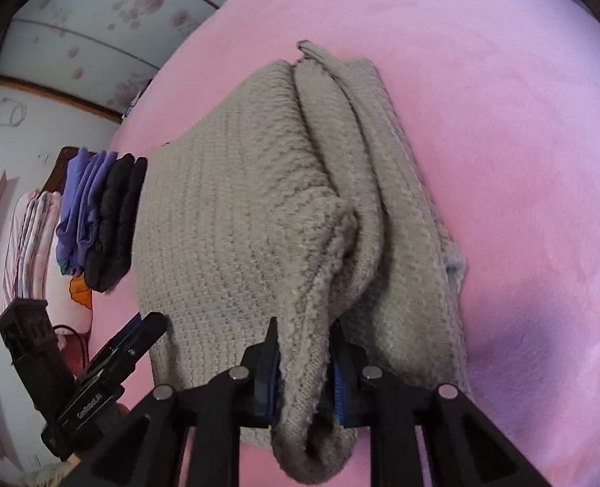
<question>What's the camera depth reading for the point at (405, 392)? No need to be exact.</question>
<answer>Approx. 6 centimeters</answer>
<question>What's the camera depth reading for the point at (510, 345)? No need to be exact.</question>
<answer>Approx. 8 centimeters</answer>
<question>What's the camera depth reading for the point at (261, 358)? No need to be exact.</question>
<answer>Approx. 8 centimeters</answer>
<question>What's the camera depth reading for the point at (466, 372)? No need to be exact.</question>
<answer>Approx. 9 centimeters</answer>
